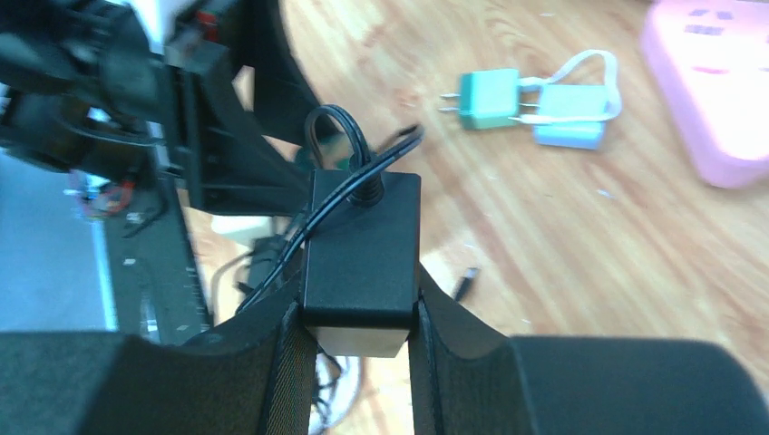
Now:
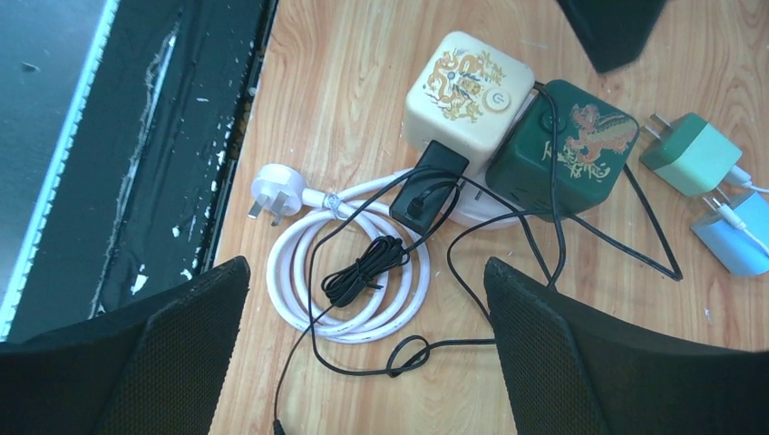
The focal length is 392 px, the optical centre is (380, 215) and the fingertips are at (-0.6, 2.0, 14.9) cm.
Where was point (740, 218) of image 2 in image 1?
[544, 115]
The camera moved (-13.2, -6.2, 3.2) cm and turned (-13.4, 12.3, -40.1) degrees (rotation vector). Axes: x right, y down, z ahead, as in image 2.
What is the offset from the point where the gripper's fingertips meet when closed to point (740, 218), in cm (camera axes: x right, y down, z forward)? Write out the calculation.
In image 1: (544, 115)
Lens distortion: small
Without the rotation = (544, 115) rotated by (13.4, -12.3, 40.1) degrees = (518, 132)
Shift in x = 518 - 740 = -222 px
Pixels from centre = 518 - 380 = 138 px
Depth = (focal length × move right - pixels from centre × move ahead) / shift = (392 × (-13.2) - 138 × 3.2) / (-222) = (-5174.4 - 441.6) / (-222) = -5616 / (-222) = 25.3 cm
Right of the camera ≈ 23.5 cm
Down from the camera ≈ 0.2 cm
From the fingertips = (right, down, depth) - fingertips = (23.5, 0.2, 25.3) - (-0.6, 2.0, 14.9) = (24.1, -1.8, 10.4) cm
Between the fingers? no
